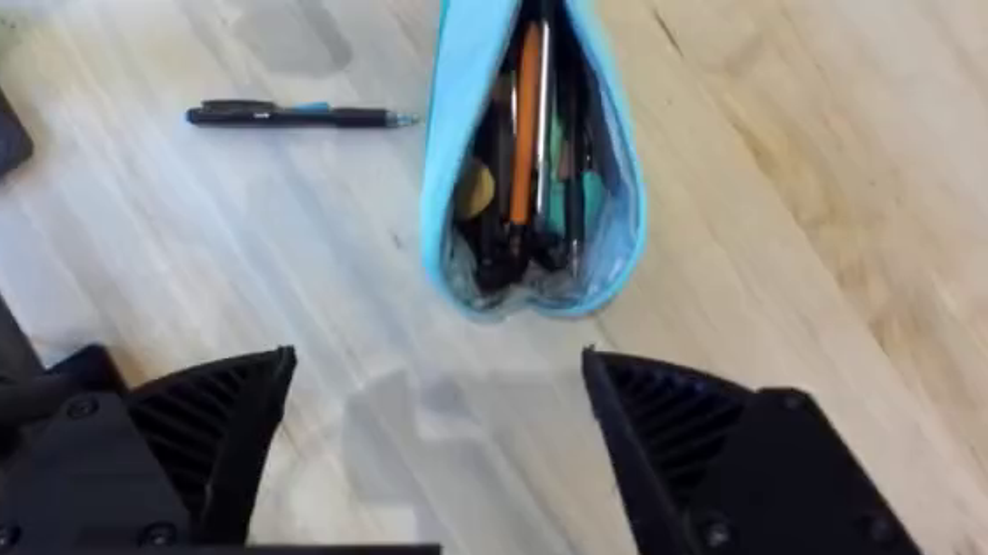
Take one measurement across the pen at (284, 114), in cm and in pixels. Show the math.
Real size: about 14.3 cm
Edges: (189, 112), (417, 118)
Size in pixels = sqrt((417 - 189)^2 + (118 - 112)^2) = 228 px
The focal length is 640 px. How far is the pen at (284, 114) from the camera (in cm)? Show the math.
Distance from the camera = focal length * real size / size in pixels = 640 * 14.3 / 228 = 40.1 cm
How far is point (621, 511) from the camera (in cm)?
39.4
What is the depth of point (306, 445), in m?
0.406
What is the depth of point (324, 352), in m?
0.406
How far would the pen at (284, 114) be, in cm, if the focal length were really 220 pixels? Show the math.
Distance from the camera = focal length * real size / size in pixels = 220 * 14.3 / 228 = 13.8 cm
